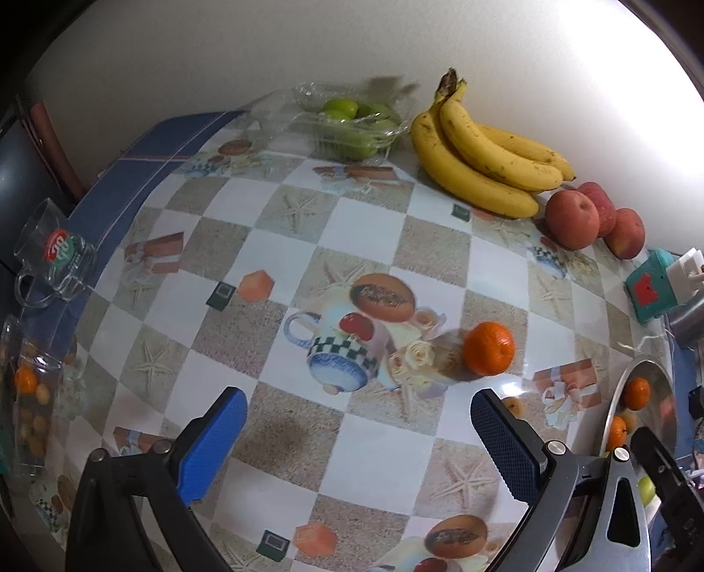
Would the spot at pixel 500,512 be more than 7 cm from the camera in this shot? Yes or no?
yes

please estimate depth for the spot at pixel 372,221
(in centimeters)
24.3 cm

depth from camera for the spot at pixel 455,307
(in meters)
0.213 m

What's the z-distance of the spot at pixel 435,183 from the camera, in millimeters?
276 mm

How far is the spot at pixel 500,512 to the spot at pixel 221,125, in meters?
0.607 m

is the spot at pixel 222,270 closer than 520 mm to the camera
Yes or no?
yes

